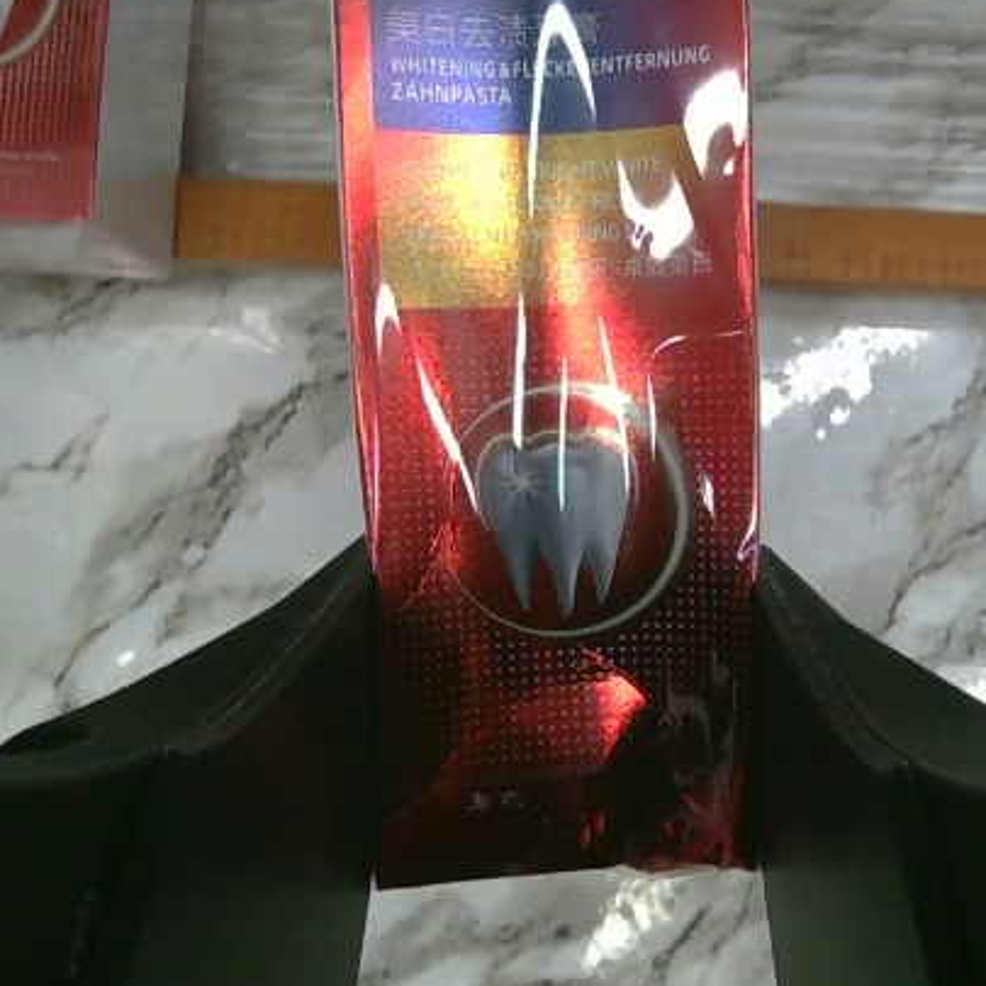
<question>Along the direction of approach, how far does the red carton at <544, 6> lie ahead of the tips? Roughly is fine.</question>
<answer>4 cm</answer>
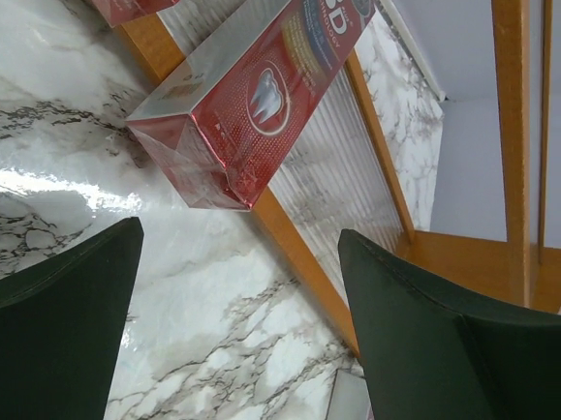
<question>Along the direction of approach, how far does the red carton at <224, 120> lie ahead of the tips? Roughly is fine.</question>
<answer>4 cm</answer>
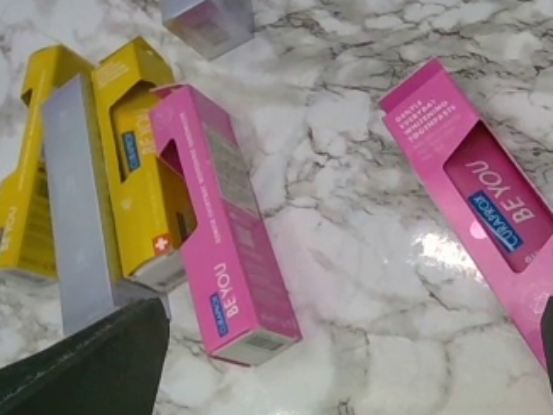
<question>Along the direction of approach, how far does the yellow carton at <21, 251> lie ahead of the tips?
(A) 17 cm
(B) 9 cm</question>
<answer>A</answer>
